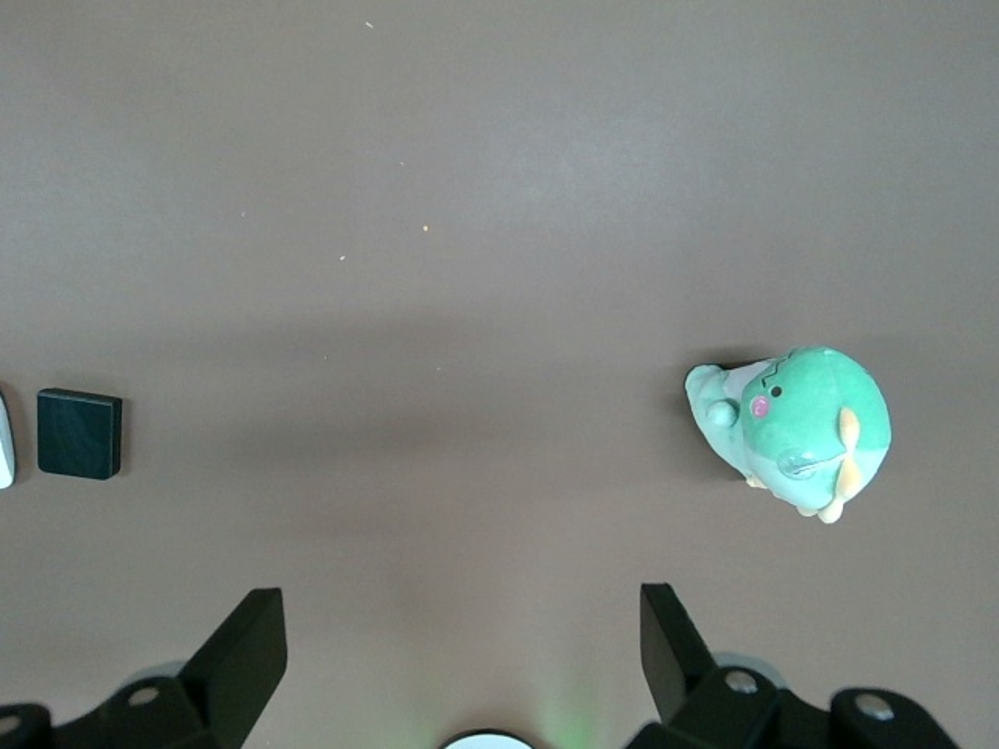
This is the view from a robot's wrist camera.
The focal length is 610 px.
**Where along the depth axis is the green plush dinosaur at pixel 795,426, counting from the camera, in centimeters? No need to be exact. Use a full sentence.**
The green plush dinosaur at pixel 795,426 is at a depth of 43 cm.

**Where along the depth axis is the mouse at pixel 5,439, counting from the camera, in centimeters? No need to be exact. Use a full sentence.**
The mouse at pixel 5,439 is at a depth of 60 cm.

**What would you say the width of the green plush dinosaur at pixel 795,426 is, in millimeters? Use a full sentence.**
The green plush dinosaur at pixel 795,426 is roughly 139 mm across.

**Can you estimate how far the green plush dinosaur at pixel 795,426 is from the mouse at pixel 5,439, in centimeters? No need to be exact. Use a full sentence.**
The distance from the mouse at pixel 5,439 to the green plush dinosaur at pixel 795,426 is 73 cm.

